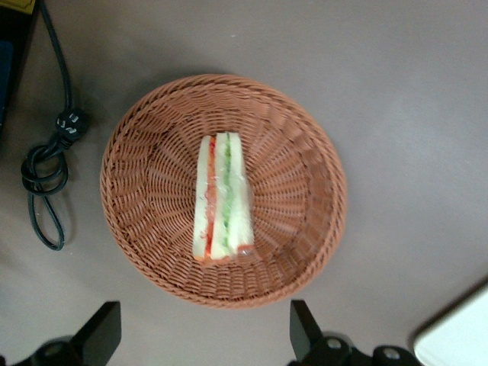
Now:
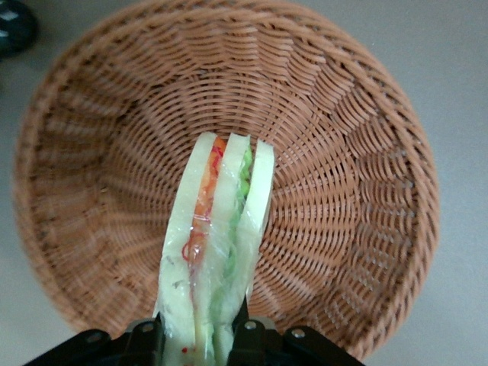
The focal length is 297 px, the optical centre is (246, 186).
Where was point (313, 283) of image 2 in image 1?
[292, 223]
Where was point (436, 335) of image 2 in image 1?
[386, 237]
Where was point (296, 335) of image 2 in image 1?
on the gripper
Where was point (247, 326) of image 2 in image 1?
on the gripper
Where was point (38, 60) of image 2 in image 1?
[93, 137]
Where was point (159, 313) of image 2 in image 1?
on the gripper
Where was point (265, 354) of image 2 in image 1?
on the gripper
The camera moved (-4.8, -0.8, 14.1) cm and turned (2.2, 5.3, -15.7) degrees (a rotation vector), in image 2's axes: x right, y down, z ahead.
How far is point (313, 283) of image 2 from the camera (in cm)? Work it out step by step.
Match in image 1: (292, 223)
Lens distortion: small
With the camera's turn undone = (292, 223) rotated by (-2.2, -5.3, 15.7) degrees = (252, 241)
Disparity in x = 252 - 313 = -61 px
Pixels from centre = 252 - 246 = 6 px
Depth = (focal length * move right - pixels from centre * move ahead) / disparity = (297 * (-4.8) - 6 * 14.1) / (-61) = (-1425.6 - 84.6) / (-61) = -1510.2 / (-61) = 24.8 cm
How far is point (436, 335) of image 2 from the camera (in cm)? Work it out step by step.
Match in image 1: (386, 237)
Lens distortion: small
With the camera's turn undone = (386, 237) rotated by (-2.2, -5.3, 15.7) degrees = (335, 278)
Disparity in x = 335 - 436 = -101 px
Pixels from centre = 335 - 246 = 89 px
Depth = (focal length * move right - pixels from centre * move ahead) / disparity = (297 * (-4.8) - 89 * 14.1) / (-101) = (-1425.6 - 1254.9) / (-101) = -2680.5 / (-101) = 26.5 cm
